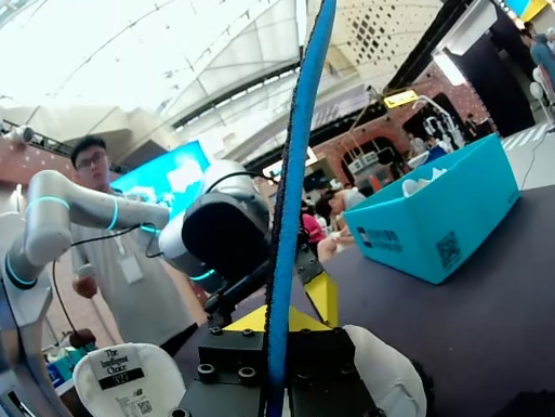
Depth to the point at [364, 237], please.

~0.519 m

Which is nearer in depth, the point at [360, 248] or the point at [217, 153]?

the point at [360, 248]

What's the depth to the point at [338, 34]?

~5.062 m

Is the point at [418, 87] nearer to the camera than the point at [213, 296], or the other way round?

the point at [213, 296]

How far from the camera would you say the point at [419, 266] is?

~0.302 m

